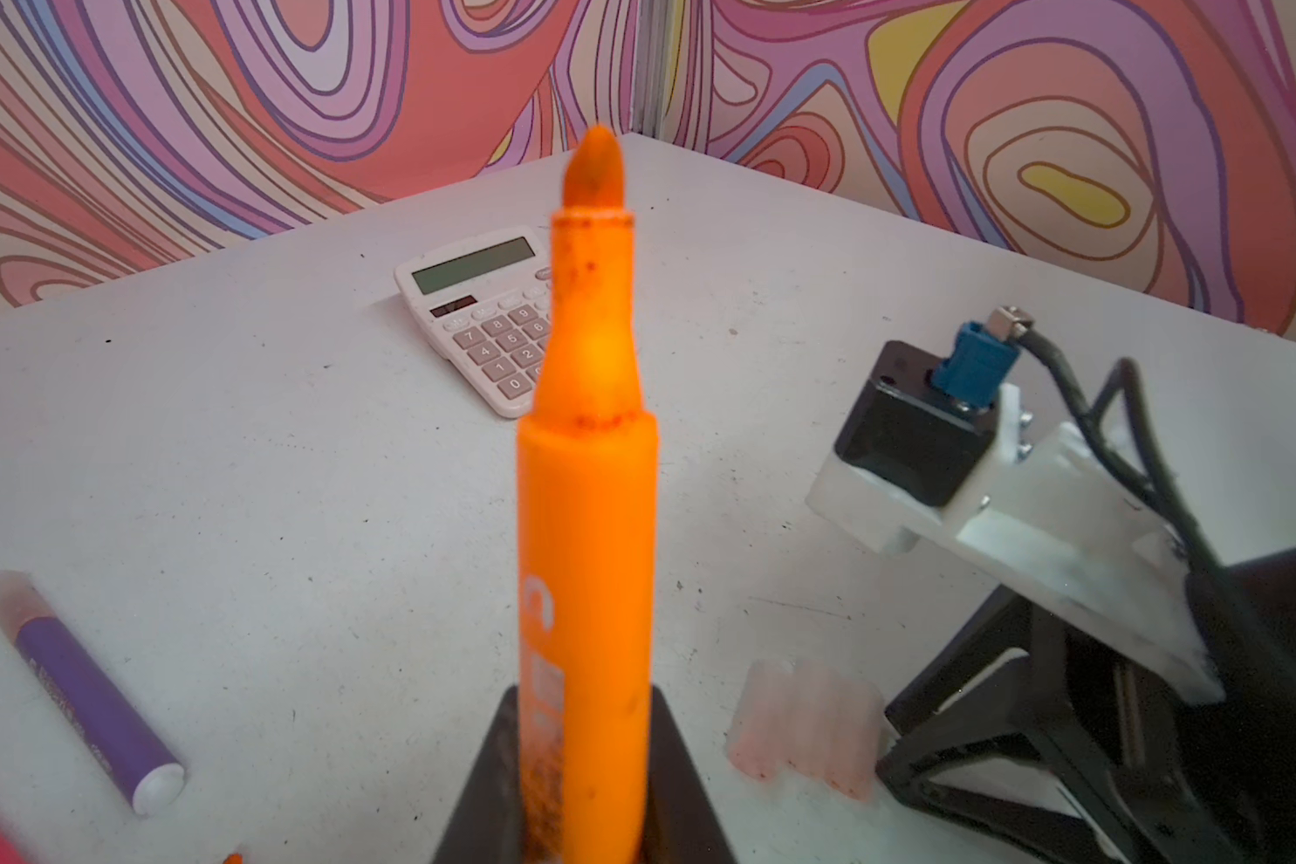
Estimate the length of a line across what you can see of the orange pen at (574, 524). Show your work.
Actual span: about 1.3 cm
Edge pixels: (519, 524), (654, 524)
Span in pixels = 654 - 519 = 135 px
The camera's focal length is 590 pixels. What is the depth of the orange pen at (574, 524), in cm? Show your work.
Depth = focal length * actual span / span in pixels = 590 * 1.3 / 135 = 5.7 cm
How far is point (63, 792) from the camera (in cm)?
20.1
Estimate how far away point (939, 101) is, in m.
0.604
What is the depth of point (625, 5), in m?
0.767
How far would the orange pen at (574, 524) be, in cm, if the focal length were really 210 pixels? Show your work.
Depth = focal length * actual span / span in pixels = 210 * 1.3 / 135 = 2.0 cm
